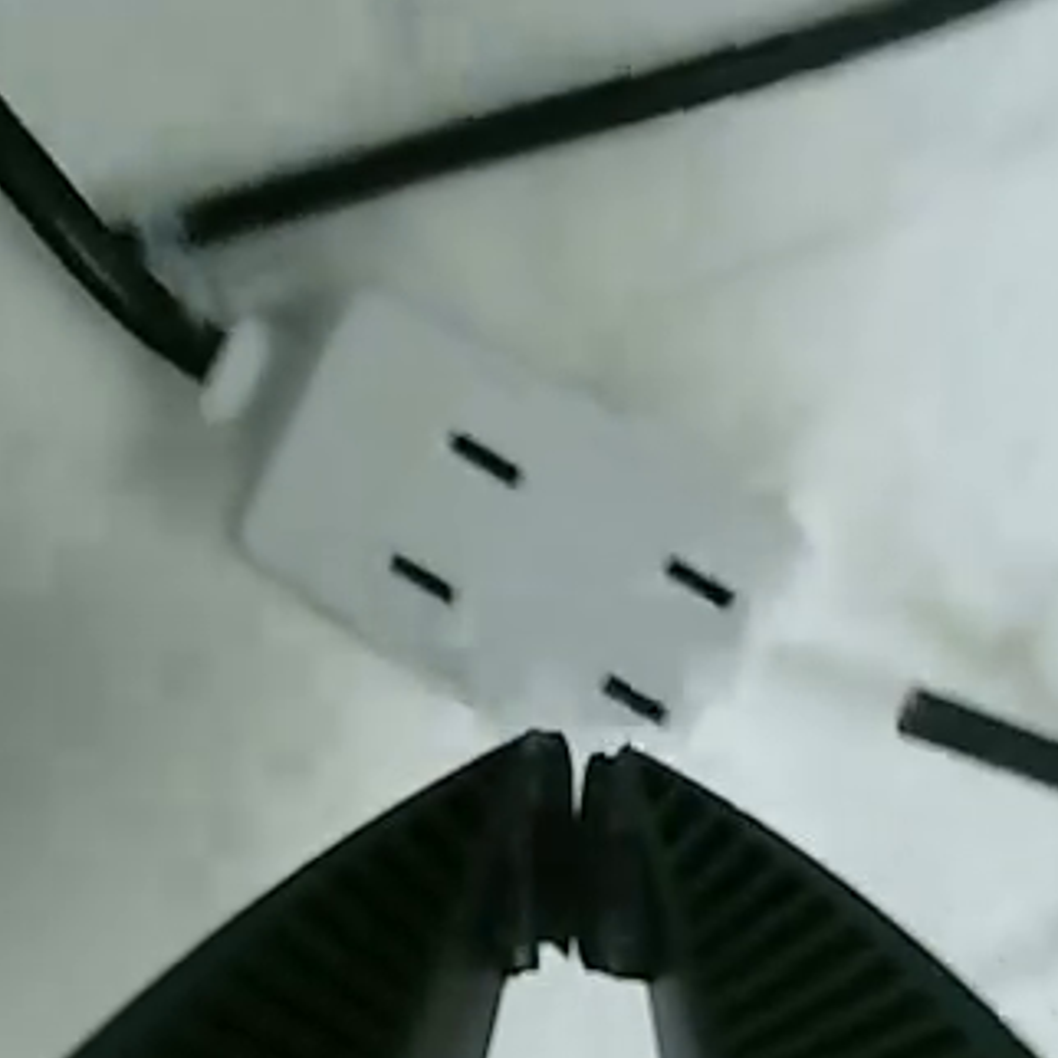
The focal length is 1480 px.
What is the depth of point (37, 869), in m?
0.155
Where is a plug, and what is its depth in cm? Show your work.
Location: (524, 543)
Edges: (280, 421), (738, 651)
Size in the image = √((738 - 280)² + (651 - 421)²) = 513 px
True size ≈ 5.2 cm
Depth = focal length × true size / size in the image = 1480 × 5.2 / 513 = 15.0 cm
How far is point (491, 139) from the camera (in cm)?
14.2
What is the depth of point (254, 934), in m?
0.105
